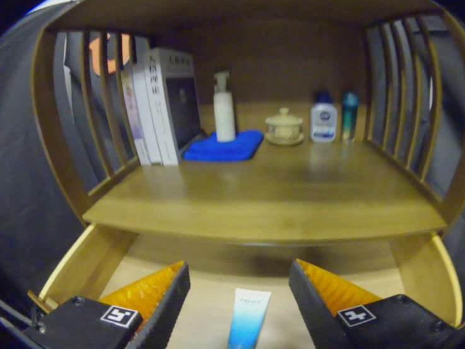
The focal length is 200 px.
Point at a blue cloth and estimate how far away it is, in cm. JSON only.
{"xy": [207, 151], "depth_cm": 38.4}
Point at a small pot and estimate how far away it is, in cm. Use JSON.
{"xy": [283, 123], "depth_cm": 38.8}
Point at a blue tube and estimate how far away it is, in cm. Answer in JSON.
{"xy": [250, 300], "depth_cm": 23.8}
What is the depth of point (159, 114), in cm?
32.3
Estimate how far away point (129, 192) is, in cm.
29.4
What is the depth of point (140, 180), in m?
0.333
